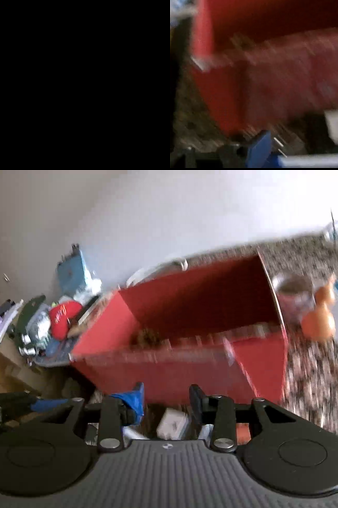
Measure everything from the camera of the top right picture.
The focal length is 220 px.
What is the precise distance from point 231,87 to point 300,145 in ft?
0.387

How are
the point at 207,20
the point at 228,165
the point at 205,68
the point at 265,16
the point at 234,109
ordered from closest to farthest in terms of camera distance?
1. the point at 228,165
2. the point at 205,68
3. the point at 234,109
4. the point at 207,20
5. the point at 265,16

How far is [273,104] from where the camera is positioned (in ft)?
0.834

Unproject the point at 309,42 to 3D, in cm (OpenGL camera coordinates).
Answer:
(5.0, 3.9, -19.3)

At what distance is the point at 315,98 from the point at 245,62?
11.4cm

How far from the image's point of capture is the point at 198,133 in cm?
29.6

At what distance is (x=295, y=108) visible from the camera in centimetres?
27.4

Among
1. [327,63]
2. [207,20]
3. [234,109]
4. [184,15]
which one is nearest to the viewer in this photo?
[327,63]

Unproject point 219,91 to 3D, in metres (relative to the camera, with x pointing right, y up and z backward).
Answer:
(-0.035, -0.008, -0.222)

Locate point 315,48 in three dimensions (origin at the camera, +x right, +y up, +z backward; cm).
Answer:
(5.8, 3.4, -20.0)

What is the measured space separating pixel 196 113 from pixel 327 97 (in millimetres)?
192

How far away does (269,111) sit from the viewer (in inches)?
10.44

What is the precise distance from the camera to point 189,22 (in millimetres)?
513

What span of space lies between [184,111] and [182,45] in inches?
9.07

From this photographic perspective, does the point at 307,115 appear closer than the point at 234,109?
No

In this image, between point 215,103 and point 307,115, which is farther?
point 307,115

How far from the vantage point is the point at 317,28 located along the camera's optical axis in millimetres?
410

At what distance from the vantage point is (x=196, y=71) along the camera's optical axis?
196 mm

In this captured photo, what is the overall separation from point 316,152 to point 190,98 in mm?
207

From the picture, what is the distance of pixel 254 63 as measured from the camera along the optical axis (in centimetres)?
20.0

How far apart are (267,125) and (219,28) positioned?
0.642 feet

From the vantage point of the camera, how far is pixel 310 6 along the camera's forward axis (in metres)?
0.378

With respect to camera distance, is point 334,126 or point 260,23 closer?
point 334,126
